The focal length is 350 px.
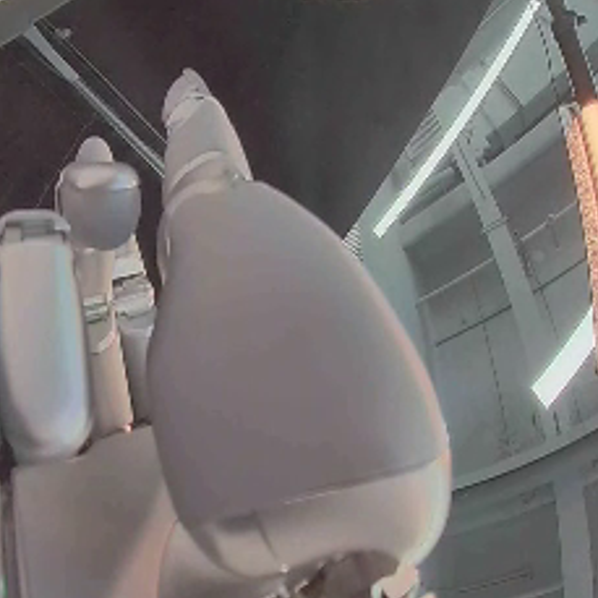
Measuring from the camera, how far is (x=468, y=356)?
112.57 inches

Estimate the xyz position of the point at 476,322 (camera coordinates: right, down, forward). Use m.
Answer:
(1.496, 0.200, 2.879)

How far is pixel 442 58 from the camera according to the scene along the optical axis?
50.60 inches

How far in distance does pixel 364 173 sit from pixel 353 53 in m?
0.399

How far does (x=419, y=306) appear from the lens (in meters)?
3.071

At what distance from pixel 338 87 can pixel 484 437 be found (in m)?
2.402

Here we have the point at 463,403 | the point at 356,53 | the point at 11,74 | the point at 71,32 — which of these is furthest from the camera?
the point at 463,403

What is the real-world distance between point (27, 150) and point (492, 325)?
318.6 cm

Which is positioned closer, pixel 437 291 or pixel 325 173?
pixel 325 173

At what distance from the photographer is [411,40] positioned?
1.199 metres

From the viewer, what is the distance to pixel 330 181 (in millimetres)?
1392

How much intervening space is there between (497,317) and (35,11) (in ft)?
10.641

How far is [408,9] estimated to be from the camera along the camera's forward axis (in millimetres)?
1132

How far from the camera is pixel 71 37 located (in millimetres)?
714

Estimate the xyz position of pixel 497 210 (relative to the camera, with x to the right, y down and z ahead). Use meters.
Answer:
(1.524, -0.458, 2.496)

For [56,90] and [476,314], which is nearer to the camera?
[56,90]

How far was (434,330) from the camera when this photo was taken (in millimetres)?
3019

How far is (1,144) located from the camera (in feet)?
1.801

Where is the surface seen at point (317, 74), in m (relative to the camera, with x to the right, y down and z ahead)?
(0.091, -0.622, 1.146)

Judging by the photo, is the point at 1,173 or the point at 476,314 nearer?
the point at 1,173

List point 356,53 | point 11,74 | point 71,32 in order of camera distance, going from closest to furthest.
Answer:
point 11,74 < point 71,32 < point 356,53

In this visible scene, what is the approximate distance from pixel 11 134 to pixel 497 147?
3.424 metres

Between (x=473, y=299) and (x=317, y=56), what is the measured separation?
2.406 meters
